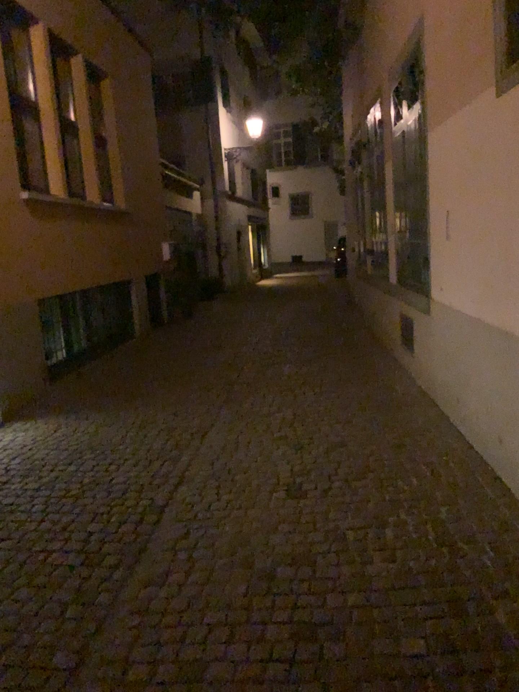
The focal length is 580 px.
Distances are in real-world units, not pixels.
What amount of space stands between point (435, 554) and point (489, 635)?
0.55 meters

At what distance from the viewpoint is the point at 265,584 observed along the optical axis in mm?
2572

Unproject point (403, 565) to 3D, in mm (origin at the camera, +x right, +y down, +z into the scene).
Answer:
(643, 1009, 2596)

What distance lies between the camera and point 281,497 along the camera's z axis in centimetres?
342

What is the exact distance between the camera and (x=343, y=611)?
91.7 inches

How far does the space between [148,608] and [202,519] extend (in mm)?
781

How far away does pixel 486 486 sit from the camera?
3262mm

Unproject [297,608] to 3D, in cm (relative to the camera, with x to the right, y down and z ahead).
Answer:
(16, 110, 238)

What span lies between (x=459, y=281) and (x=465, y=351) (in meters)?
0.47

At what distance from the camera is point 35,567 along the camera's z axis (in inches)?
113

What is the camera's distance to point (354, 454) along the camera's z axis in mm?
3941

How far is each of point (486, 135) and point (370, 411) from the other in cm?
240

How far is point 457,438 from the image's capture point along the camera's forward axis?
404 cm

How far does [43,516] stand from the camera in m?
3.38

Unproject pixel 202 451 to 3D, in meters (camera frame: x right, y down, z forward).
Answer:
(-0.41, 0.83, 4.28)

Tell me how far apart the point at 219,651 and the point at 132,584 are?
0.66 m

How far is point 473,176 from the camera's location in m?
3.35

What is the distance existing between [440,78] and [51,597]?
3.86m
